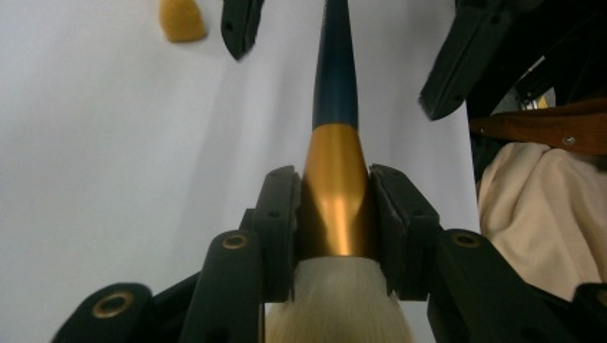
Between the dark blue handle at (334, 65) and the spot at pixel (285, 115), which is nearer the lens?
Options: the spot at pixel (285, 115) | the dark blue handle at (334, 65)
the dark blue handle at (334, 65)
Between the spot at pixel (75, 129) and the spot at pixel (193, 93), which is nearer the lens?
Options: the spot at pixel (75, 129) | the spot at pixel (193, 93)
the spot at pixel (75, 129)
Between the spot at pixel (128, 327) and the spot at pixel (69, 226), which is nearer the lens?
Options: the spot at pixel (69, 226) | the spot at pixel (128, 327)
the spot at pixel (128, 327)
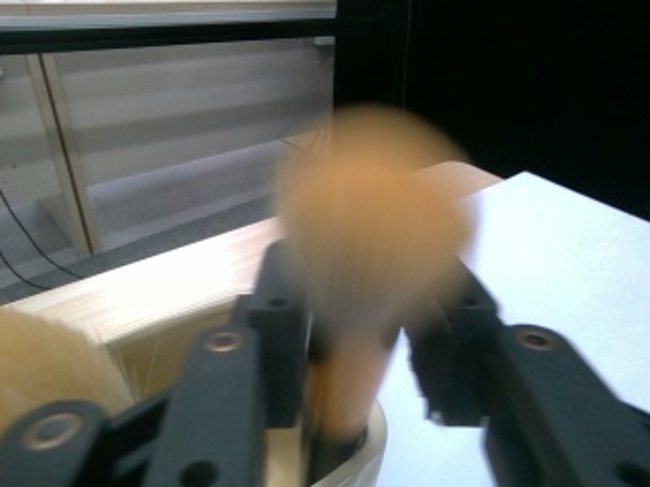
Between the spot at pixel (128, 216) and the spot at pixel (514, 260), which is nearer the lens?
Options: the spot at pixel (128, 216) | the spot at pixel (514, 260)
the spot at pixel (514, 260)
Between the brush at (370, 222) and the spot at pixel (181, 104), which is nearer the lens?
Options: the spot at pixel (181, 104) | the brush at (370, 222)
the brush at (370, 222)
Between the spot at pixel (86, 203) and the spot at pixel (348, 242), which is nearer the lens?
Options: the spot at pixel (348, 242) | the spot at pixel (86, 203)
the spot at pixel (348, 242)
